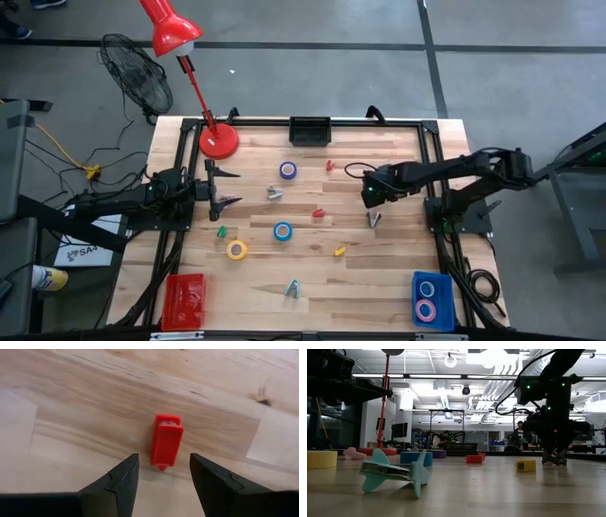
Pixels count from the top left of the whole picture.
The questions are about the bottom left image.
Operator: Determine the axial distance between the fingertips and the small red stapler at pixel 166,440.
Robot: 0.9cm.
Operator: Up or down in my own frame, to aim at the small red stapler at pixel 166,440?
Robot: Up.
